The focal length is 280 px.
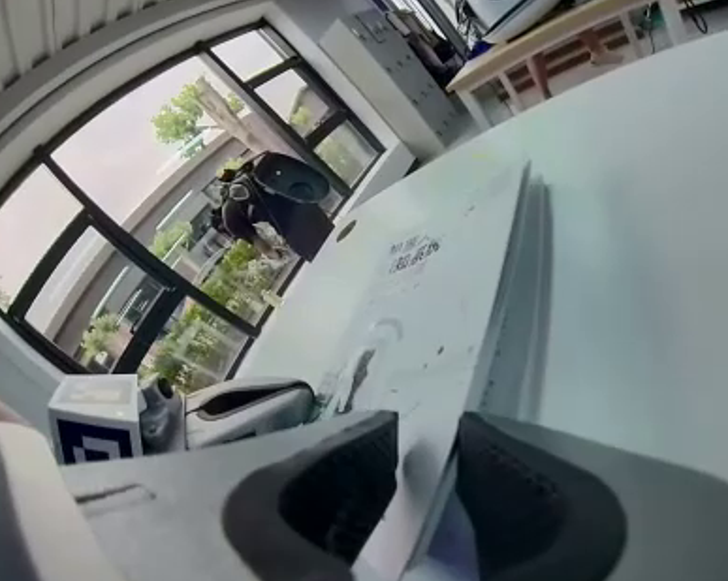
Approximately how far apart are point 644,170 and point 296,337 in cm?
41.7

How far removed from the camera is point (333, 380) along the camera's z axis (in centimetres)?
23.5

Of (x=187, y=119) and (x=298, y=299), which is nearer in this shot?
(x=298, y=299)

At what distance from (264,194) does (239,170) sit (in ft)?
0.889

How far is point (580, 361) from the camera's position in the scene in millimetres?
103

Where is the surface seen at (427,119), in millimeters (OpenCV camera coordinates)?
(652, -1933, 2824)

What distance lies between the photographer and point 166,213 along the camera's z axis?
2.034 m

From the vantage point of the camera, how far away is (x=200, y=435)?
0.648 ft

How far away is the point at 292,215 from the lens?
184.8cm

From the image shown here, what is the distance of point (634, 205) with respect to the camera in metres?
0.117

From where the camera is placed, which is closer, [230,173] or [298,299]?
[298,299]

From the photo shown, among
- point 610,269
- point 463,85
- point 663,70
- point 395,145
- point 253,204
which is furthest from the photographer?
point 395,145

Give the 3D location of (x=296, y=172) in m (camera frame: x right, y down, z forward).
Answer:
(-0.453, -0.749, 1.763)

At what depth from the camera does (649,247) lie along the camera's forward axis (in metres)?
0.099

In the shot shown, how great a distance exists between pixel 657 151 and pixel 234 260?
2.529m

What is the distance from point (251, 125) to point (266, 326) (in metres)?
1.908

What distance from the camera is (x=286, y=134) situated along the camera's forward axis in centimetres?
255.9

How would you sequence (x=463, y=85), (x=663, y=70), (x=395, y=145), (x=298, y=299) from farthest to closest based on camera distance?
1. (x=395, y=145)
2. (x=463, y=85)
3. (x=298, y=299)
4. (x=663, y=70)

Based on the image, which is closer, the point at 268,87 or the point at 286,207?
the point at 286,207

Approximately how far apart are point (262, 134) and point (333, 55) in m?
1.193

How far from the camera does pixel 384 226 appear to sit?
0.412m

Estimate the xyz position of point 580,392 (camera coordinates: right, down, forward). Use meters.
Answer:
(0.090, 0.046, 0.096)

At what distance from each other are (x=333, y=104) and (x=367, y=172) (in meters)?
0.918
